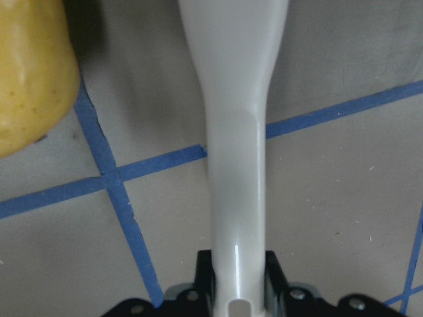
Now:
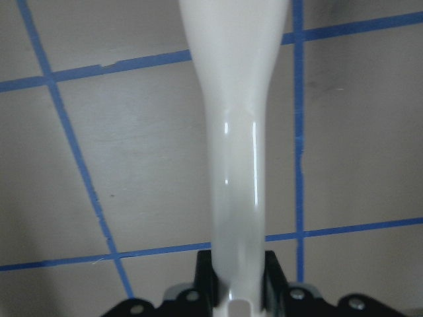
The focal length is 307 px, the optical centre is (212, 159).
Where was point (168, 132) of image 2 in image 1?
[284, 219]
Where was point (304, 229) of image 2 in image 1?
[409, 288]
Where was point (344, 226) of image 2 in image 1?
out of view
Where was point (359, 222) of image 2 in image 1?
out of view
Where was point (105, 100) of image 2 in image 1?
[202, 194]
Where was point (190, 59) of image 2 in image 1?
[329, 118]
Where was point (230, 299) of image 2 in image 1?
moved
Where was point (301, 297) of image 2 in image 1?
on the gripper
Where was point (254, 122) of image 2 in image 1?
moved
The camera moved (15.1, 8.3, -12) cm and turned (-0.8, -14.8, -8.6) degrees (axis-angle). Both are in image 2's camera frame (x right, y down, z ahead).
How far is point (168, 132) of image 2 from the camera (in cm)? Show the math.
Same point in image 1: (284, 219)
Lens distortion: small
Without the rotation = (284, 219) rotated by (0.8, 14.8, 8.6) degrees = (364, 238)
Shift in x = 364 - 168 = 196 px
Pixels from centre = 364 - 212 = 152 px
Depth = (focal length * move right - pixels from centre * move ahead) / shift = (307 * 15.1 - 152 * (-12)) / 196 = (4635.7 - (-1824)) / 196 = 6459.7 / 196 = 33.0 cm
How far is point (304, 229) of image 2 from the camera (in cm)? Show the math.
Same point in image 1: (409, 288)
Lens distortion: small
Without the rotation = (409, 288) rotated by (0.8, 14.8, 8.6) degrees = (515, 353)
Shift in x = 515 - 304 = 211 px
Pixels from centre = 515 - 212 = 303 px
Depth = (focal length * move right - pixels from centre * move ahead) / shift = (307 * 15.1 - 303 * (-12)) / 211 = (4635.7 - (-3636)) / 211 = 8271.7 / 211 = 39.2 cm
